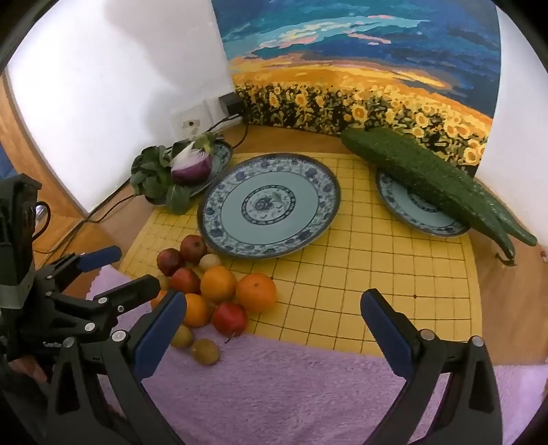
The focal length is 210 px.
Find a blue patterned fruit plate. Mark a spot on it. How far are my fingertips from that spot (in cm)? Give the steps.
Where the fingertips would meet: pixel (276, 287), depth ≈ 12.9 cm
Blue patterned fruit plate: pixel (271, 204), depth ≈ 25.9 cm
Ahead = object depth − fingertip depth = 25.9 − 12.9 = 13.0 cm
Right of the fingertips ≈ -0.6 cm
Down from the fingertips ≈ -6.7 cm
Total distance = √(ahead² + right² + down²) = √(13.0² + (-0.6)² + (-6.7)²) = 14.6 cm
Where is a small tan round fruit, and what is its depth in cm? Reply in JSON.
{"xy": [206, 353], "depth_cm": 14.7}
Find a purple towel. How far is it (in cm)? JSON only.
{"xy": [269, 391], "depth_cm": 13.1}
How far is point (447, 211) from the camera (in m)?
0.18
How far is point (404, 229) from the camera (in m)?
0.20
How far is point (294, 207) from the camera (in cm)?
24.9
